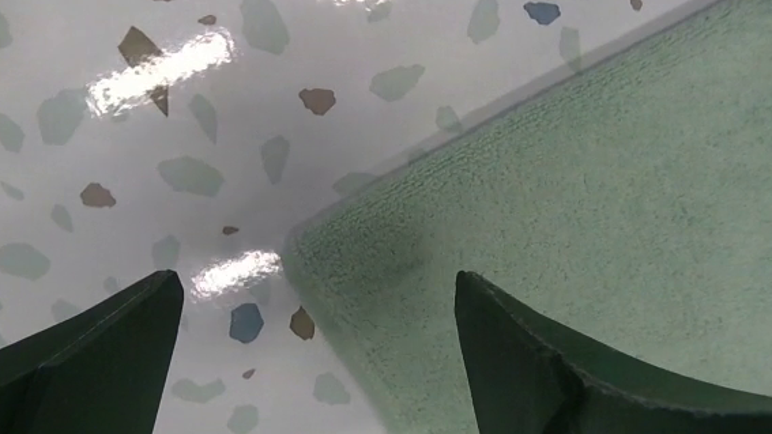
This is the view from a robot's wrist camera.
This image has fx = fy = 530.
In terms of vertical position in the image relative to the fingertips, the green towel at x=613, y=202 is further up.
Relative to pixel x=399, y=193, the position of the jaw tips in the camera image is lower.
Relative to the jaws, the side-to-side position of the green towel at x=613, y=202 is 10 centimeters right.
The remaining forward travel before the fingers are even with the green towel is 4 centimeters.
